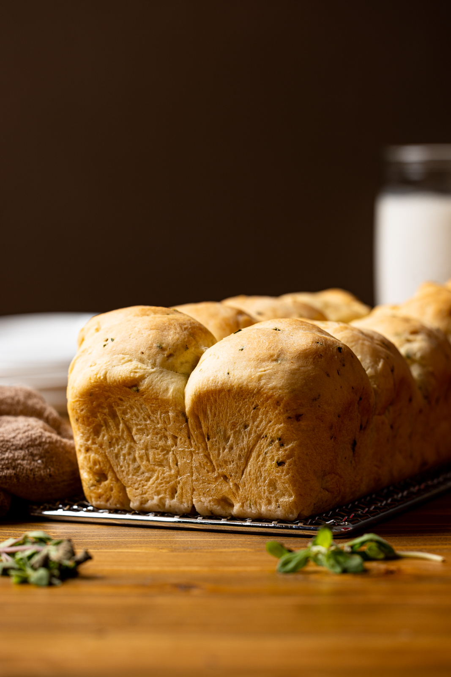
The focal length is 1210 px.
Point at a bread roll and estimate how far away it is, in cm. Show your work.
Location: (135, 408)
Opposite edges: (130, 507), (138, 306)
Size in pixels = √((138 − 130)² + (507 − 306)²) = 201 px
True size ≈ 10.3 cm
Distance = focal length × true size ÷ size in pixels = 1210 × 10.3 ÷ 201 = 62.0 cm
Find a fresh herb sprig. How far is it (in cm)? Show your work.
Location: (339, 554)
Opposite edges: (270, 554), (444, 558)
Size in pixels = √((444 − 270)² + (558 − 554)²) = 174 px
True size ≈ 7.6 cm
Distance = focal length × true size ÷ size in pixels = 1210 × 7.6 ÷ 174 = 52.9 cm
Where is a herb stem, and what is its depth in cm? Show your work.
Location: (420, 555)
Opposite edges: (396, 551), (444, 558)
Size in pixels = √((444 − 396)² + (558 − 551)²) = 49 px
True size ≈ 2.2 cm
Distance = focal length × true size ÷ size in pixels = 1210 × 2.2 ÷ 49 = 54.3 cm
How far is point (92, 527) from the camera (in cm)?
60.5
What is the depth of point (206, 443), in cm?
60.6
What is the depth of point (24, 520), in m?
0.618
